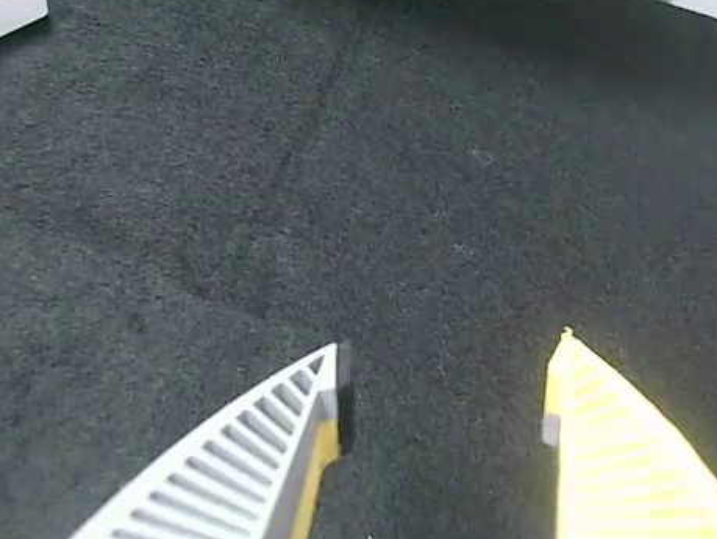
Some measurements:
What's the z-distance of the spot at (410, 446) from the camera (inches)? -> Roughly 7.9 inches.
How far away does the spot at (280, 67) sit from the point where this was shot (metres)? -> 0.277 metres.
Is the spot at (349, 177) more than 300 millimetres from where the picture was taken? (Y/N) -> N
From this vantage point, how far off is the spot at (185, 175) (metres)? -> Estimated at 0.237 metres.
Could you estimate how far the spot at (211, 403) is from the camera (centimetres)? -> Looks like 19.5 centimetres.
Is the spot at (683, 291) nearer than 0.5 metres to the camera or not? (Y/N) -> Y
